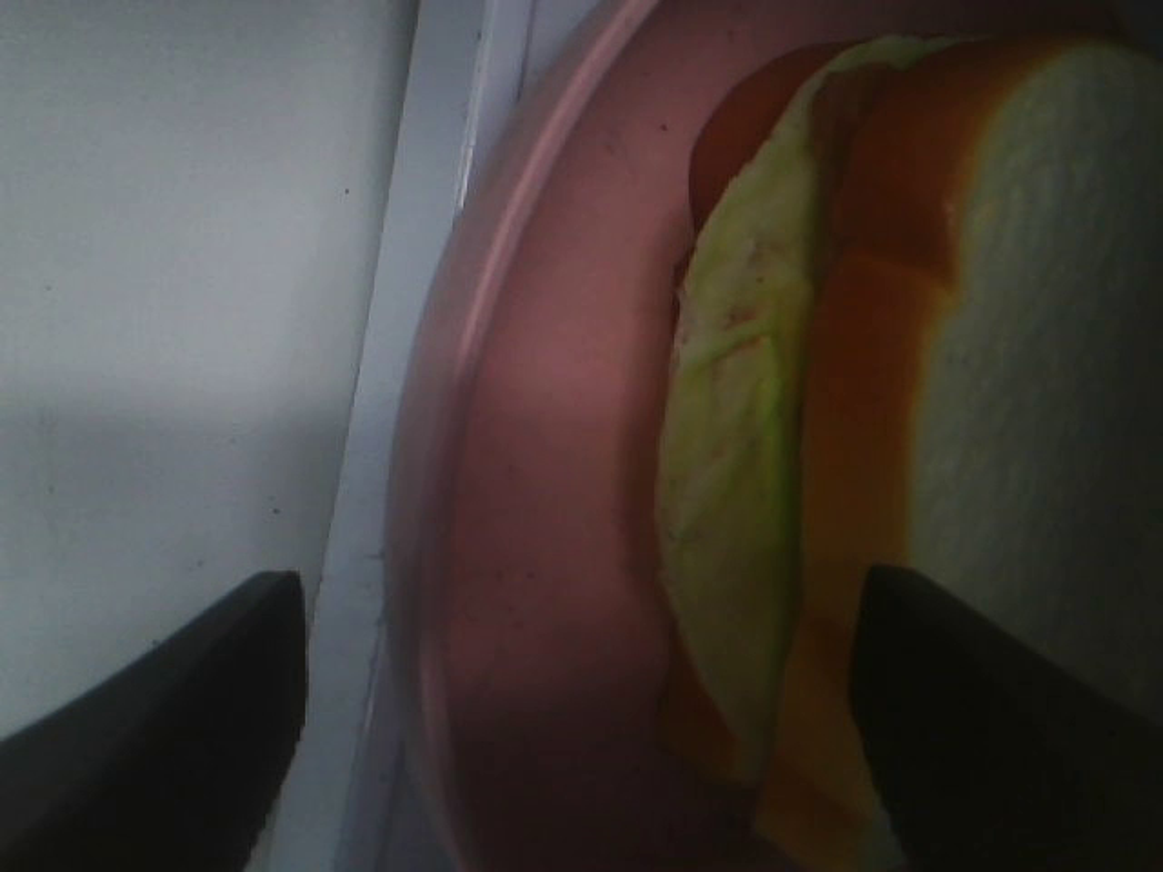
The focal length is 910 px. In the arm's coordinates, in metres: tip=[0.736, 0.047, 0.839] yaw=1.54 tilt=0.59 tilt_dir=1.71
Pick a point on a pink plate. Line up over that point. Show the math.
Pink plate: at (547, 547)
Where the gripper would land: (456, 542)
Error right in the image ≈ 0.018 m
Error up in the image ≈ -0.005 m
Image right, in the arm's axes = (cos(yaw), sin(yaw)) = (cos(1.54), sin(1.54)) = (0.031, 1.000)
Image up, in the arm's axes = (-sin(yaw), cos(yaw)) = (-1.000, 0.031)
Move = error right × image right + error up × image up = 0.018 × (0.031, 1.000) + (-0.005) × (-1.000, 0.031) = (0.006, 0.018) m
Target = tip + move = (0.736, 0.047) + (0.006, 0.018) = (0.742, 0.065) m
Distance to move = √(0.006² + 0.018²) = 0.019 m
Already lined up (within 0.02 m)? 0.019 < 0.02, so yes
